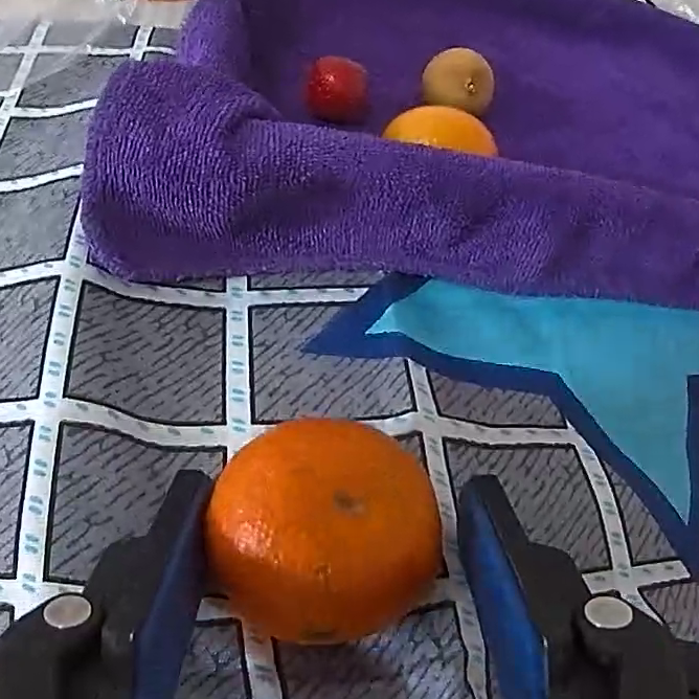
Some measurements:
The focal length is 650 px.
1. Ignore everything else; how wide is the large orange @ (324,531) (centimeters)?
approx. 4.0 cm
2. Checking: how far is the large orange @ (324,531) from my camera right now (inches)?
approx. 3.8 in
